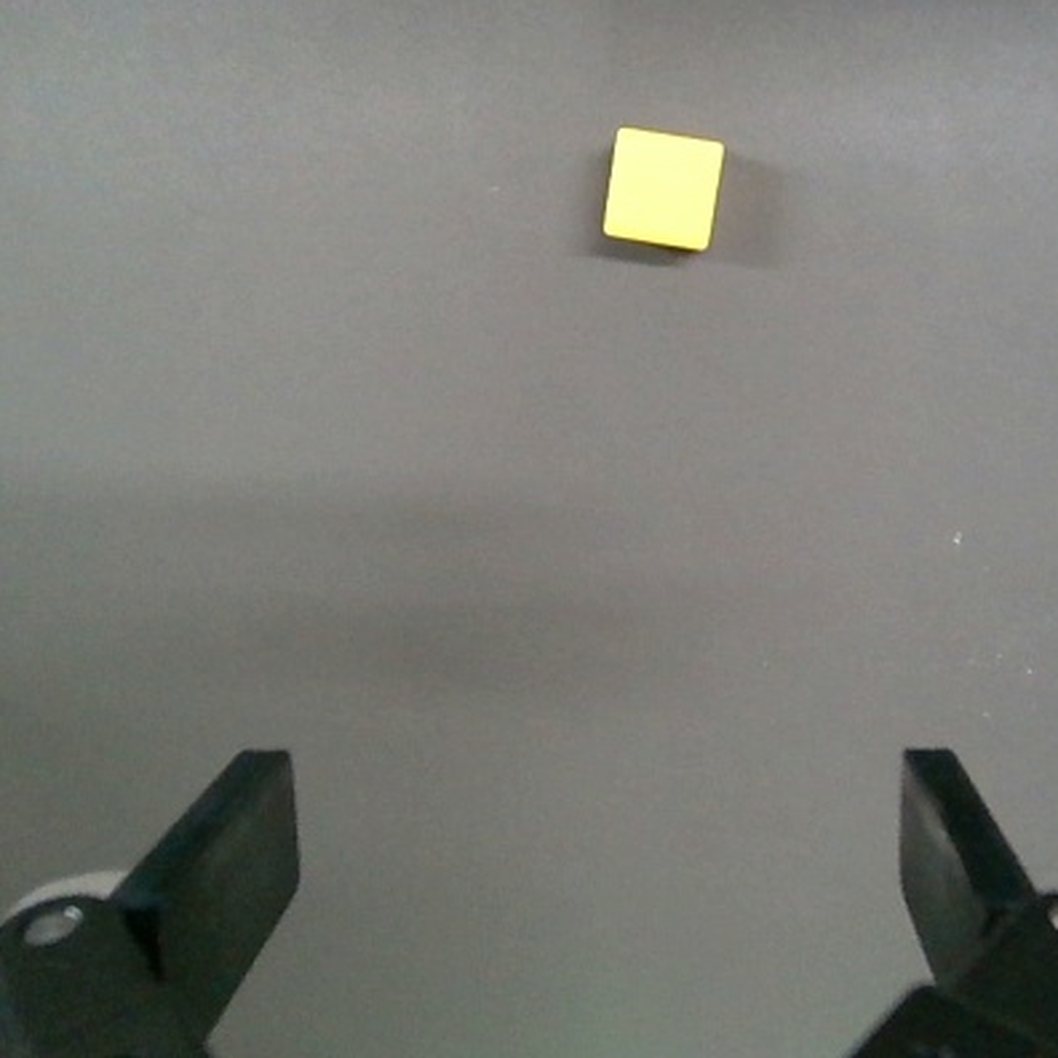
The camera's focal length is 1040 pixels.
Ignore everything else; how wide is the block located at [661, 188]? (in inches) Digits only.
2.1
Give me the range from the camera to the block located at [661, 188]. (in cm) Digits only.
48.2
